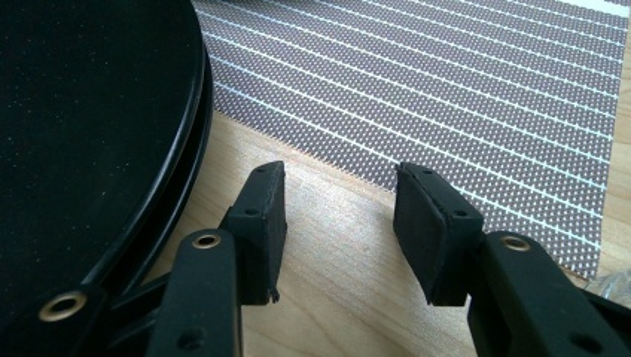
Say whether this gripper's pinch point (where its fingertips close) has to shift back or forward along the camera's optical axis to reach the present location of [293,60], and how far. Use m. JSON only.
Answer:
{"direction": "forward", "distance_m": 0.039}

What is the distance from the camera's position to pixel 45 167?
0.335ft

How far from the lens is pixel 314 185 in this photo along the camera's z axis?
4.71 inches

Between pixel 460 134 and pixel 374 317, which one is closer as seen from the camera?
pixel 374 317

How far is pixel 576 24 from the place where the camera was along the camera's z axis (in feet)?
0.534

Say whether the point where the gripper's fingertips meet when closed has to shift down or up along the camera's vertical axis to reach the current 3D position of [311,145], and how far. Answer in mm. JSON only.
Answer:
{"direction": "up", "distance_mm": 20}

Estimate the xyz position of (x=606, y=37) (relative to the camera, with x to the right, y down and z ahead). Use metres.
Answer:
(0.143, -0.069, 0.158)

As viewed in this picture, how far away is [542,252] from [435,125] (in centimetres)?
7.8

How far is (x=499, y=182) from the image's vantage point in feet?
0.388

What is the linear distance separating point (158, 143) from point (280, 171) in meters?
0.034

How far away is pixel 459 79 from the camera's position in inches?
5.69

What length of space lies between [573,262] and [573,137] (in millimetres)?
54

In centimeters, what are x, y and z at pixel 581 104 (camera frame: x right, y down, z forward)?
(11.3, -3.1, 13.6)

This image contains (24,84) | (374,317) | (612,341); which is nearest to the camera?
(612,341)

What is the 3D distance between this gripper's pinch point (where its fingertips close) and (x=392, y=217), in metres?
0.020

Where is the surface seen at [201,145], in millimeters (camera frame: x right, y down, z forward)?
(-32, -9, 92)

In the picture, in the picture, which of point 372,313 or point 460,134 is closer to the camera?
point 372,313

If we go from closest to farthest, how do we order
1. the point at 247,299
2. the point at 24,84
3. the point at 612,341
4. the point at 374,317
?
the point at 612,341 < the point at 247,299 < the point at 374,317 < the point at 24,84

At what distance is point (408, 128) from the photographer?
0.131 metres

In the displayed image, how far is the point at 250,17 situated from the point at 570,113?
0.511 ft

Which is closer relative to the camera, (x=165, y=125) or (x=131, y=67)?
(x=165, y=125)

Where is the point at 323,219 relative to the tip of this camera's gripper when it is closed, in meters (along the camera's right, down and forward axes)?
(-0.006, 0.008, 0.001)

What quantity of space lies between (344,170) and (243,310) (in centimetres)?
6.0

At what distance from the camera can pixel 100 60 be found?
12.1 cm

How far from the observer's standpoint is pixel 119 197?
0.287 ft

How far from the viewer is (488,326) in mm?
62

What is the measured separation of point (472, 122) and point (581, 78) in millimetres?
60
